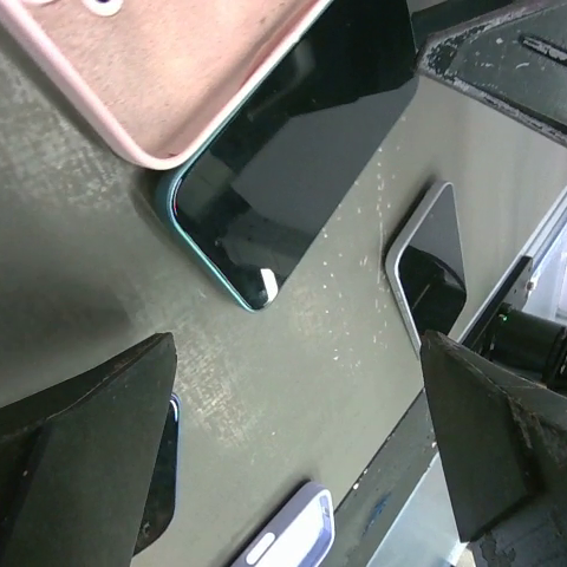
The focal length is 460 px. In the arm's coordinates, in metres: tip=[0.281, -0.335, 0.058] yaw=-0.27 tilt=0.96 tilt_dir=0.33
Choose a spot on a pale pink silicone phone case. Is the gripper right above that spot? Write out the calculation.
Pale pink silicone phone case: pixel (157, 71)
Going straight down, the gripper lands at: (210, 306)
Error right in the picture ~ -0.016 m
Error up in the picture ~ 0.082 m
Picture right, in the arm's axes = (cos(yaw), sin(yaw)) = (cos(-0.27), sin(-0.27)) = (0.964, -0.267)
Picture up, in the arm's axes = (-sin(yaw), cos(yaw)) = (0.267, 0.964)
Move = error right * picture right + error up * picture up = -0.016 * (0.964, -0.267) + 0.082 * (0.267, 0.964) = (0.006, 0.083) m
Target = tip + move = (0.281, -0.335) + (0.006, 0.083) = (0.287, -0.252) m
Distance to move = sqrt(0.006**2 + 0.083**2) = 0.083 m
Lined up (within 0.02 m)? 0.083 >= 0.02, so no
